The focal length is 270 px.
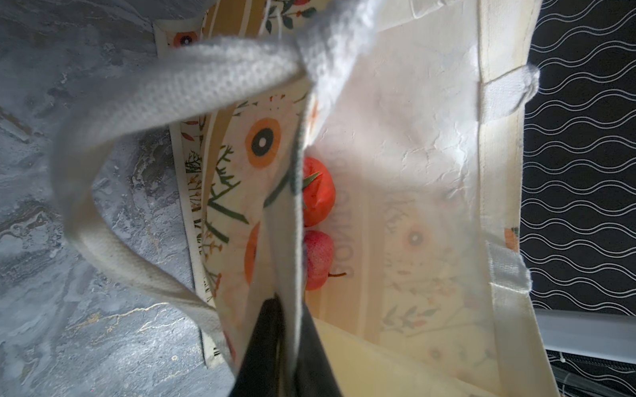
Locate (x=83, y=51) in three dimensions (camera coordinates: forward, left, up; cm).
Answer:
(22.1, 21.7, 12.8)

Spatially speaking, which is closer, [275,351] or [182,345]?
[275,351]

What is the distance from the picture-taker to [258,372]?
0.066m

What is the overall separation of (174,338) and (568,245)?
79.5 centimetres

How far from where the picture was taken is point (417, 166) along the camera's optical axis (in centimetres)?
29.4

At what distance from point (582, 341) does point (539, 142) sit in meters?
0.385

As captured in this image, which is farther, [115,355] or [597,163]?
[597,163]

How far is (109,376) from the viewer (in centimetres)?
24.4

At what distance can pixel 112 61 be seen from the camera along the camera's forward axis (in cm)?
23.6

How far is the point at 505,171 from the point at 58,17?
0.419 meters

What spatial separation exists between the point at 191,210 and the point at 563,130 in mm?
751

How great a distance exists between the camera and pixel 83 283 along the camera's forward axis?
22.7 cm

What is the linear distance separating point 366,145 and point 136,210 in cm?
25.2

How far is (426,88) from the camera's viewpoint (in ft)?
0.744

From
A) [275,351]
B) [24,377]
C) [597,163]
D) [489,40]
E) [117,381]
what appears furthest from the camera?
[597,163]

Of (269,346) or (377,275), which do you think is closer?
(269,346)

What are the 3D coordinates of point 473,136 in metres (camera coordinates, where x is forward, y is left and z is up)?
(0.247, -0.134, 0.051)

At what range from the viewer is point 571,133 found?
611 millimetres

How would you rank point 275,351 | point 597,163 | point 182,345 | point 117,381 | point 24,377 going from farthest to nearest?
point 597,163 > point 182,345 > point 117,381 > point 24,377 > point 275,351

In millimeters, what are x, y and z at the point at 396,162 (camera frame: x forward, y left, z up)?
(302, -84, 38)

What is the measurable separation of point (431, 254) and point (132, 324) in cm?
30.6

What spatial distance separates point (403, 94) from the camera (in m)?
0.242

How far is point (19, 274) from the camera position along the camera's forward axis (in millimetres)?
199
